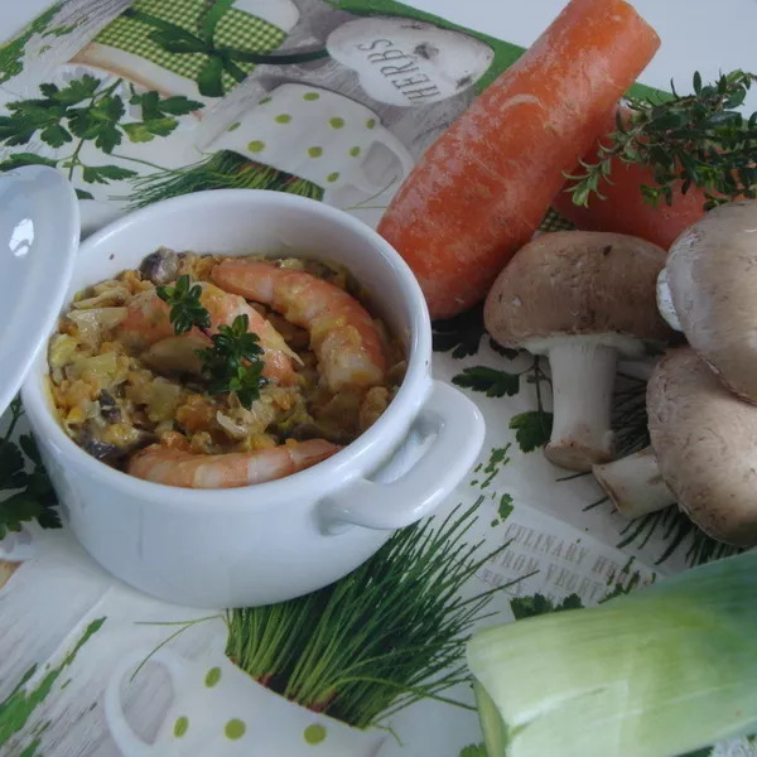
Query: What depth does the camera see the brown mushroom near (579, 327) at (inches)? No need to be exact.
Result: 16 in
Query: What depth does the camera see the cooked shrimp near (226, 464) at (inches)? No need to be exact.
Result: 14 in
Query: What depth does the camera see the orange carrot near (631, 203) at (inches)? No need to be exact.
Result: 17 in
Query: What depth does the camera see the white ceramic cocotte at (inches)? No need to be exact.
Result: 14 in
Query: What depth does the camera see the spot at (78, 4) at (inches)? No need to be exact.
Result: 21 in
